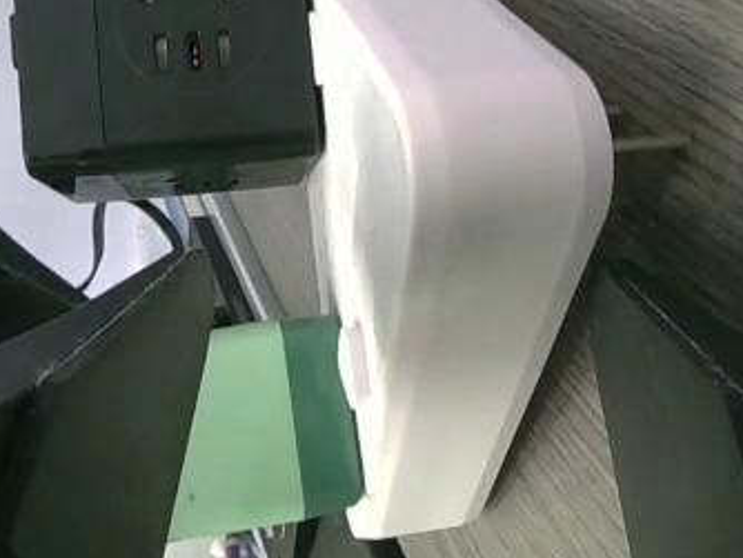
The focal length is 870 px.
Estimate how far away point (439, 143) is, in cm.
11.6
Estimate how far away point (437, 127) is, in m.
0.12
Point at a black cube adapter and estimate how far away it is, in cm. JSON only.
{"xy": [159, 27], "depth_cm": 17.4}
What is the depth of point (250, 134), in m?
0.17
